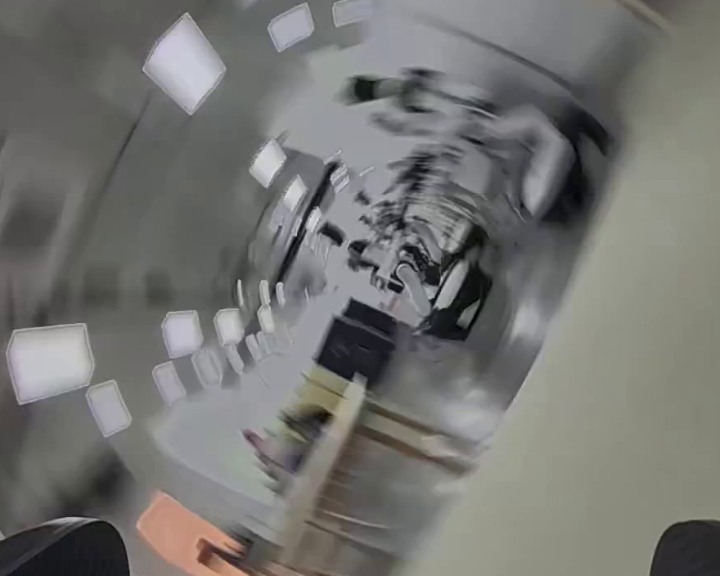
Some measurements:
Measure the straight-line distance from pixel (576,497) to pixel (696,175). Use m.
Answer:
~0.607 meters.
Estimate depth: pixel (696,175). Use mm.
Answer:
~688 millimeters.
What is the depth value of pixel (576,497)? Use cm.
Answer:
~58.8 centimeters.
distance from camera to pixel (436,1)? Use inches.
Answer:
~122.2 inches.
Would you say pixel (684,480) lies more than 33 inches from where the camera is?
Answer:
No.
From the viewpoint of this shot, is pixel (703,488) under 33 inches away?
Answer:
Yes.
